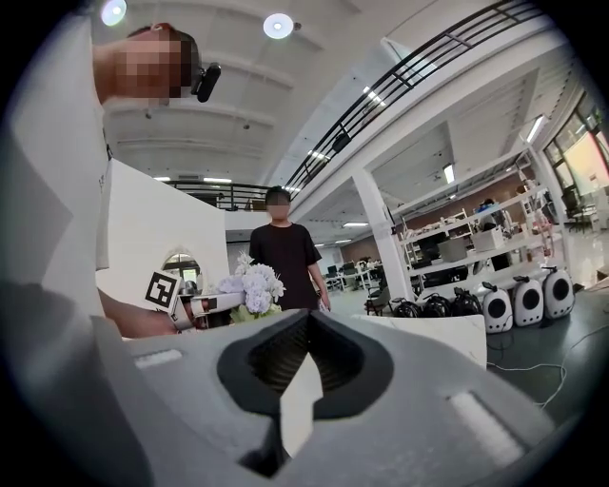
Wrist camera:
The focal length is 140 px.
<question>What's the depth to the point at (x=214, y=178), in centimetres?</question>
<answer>550.6</answer>
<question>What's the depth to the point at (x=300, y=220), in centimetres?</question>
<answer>351.0</answer>
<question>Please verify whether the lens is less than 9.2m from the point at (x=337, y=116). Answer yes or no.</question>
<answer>Yes.</answer>
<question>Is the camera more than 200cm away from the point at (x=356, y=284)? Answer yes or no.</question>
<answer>Yes.</answer>
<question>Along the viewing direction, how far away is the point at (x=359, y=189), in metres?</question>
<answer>2.009</answer>
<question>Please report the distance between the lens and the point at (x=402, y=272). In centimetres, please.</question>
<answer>163.9</answer>
